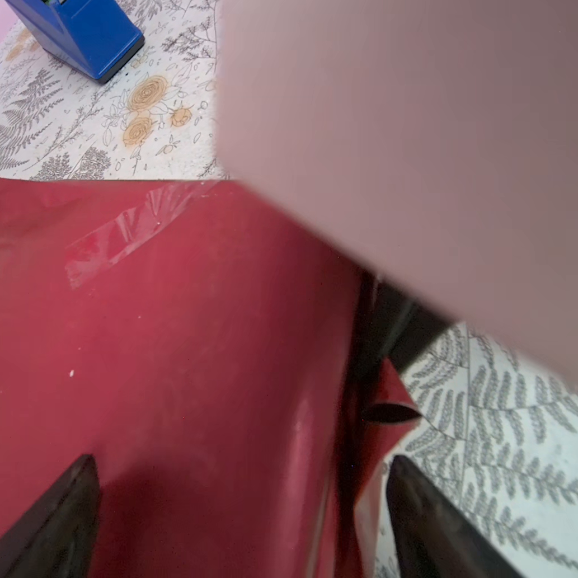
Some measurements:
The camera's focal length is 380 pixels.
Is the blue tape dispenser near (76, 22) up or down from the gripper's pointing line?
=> up
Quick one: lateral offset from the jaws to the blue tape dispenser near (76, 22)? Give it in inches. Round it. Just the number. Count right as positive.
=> -5
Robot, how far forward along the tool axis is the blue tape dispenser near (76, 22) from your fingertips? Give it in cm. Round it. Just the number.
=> 31
